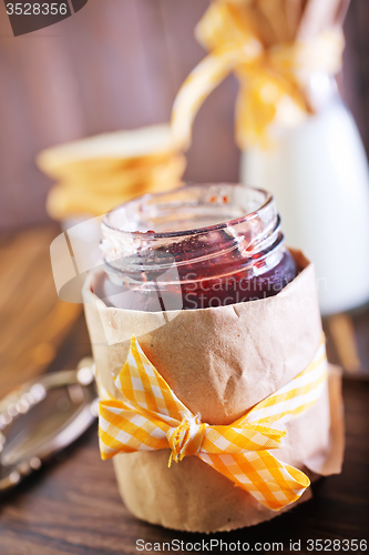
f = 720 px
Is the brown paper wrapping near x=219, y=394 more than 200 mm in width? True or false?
false
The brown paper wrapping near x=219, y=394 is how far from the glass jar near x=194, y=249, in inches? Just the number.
2.0
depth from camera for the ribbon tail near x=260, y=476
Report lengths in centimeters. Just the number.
25.0
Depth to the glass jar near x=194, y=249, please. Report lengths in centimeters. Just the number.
24.6
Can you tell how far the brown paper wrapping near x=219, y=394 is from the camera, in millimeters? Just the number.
249
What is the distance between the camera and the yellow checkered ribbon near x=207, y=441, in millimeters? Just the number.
247
